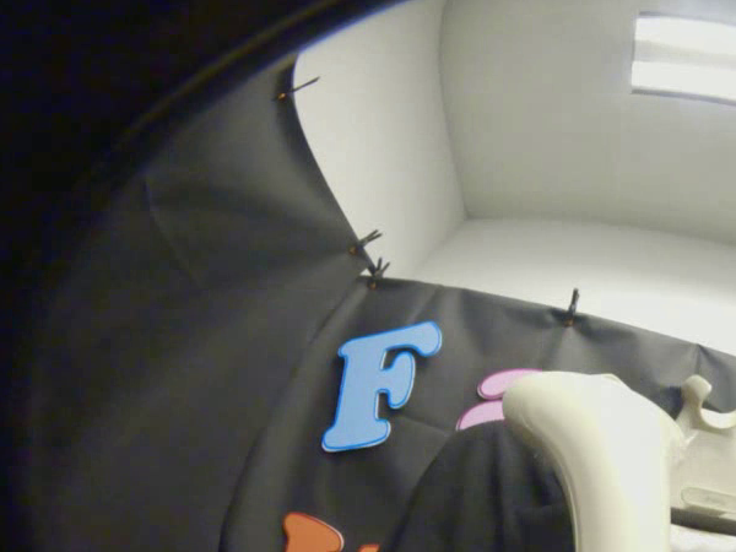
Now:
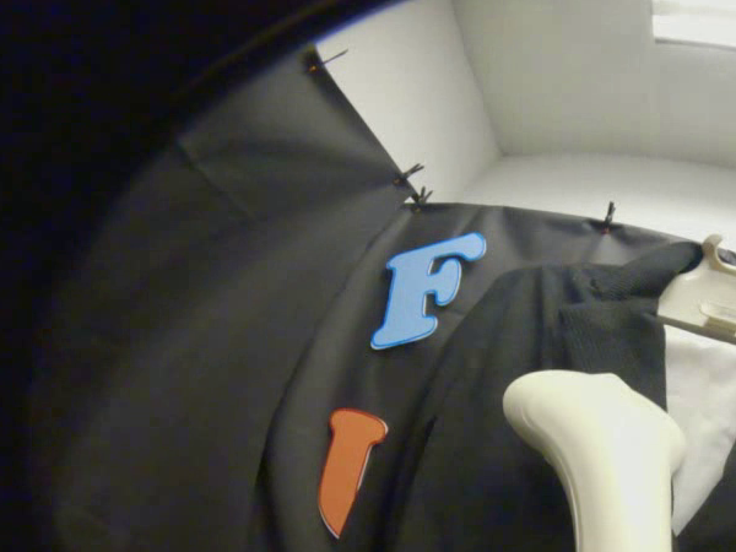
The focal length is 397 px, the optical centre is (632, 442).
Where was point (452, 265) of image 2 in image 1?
[405, 360]
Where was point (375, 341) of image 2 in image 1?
[327, 442]
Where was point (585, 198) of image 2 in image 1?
[549, 276]
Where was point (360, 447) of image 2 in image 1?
out of view
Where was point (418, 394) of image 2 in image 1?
out of view
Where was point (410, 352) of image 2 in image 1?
[363, 460]
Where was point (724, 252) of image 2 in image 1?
[707, 397]
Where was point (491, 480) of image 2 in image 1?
out of view
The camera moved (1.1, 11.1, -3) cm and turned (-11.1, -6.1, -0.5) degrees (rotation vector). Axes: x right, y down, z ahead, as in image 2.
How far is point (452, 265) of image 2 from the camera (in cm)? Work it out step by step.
Same point in image 1: (405, 360)
Lens distortion: too large to triangulate
Estimated depth ≈ 70.7 cm
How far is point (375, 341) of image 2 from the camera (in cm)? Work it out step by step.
Same point in image 1: (327, 442)
Lens distortion: too large to triangulate
Estimated depth ≈ 65.0 cm
